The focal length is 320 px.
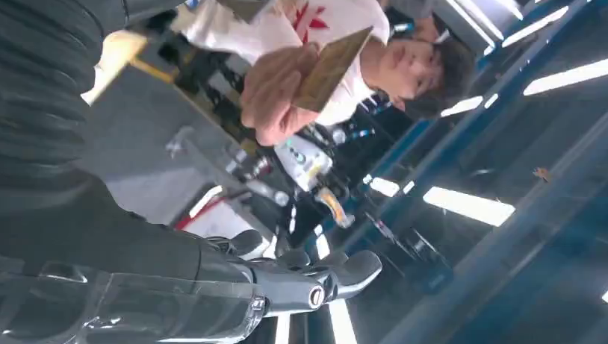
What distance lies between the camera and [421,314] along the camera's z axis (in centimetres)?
206.9

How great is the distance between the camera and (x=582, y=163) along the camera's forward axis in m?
2.056

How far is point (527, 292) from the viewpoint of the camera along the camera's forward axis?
1.973 meters

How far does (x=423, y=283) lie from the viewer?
6.725 feet

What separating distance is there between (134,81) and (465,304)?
8.824ft

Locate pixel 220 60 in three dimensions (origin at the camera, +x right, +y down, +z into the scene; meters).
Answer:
(-0.622, -0.837, 2.412)

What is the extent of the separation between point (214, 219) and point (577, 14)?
6.170 meters

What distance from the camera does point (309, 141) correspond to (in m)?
2.164

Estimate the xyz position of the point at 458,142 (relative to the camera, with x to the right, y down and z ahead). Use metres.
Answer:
(2.021, -0.392, 4.217)

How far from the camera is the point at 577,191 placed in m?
2.081

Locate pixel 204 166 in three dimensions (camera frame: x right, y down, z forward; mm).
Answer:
(-1078, -65, 3488)

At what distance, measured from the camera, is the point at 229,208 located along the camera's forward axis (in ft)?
20.447

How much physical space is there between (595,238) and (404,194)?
2461 millimetres

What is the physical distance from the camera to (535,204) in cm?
204.6

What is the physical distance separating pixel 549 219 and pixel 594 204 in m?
0.247

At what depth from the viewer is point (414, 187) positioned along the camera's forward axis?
4356mm

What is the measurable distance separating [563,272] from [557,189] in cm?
51.5

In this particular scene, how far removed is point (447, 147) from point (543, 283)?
2495mm
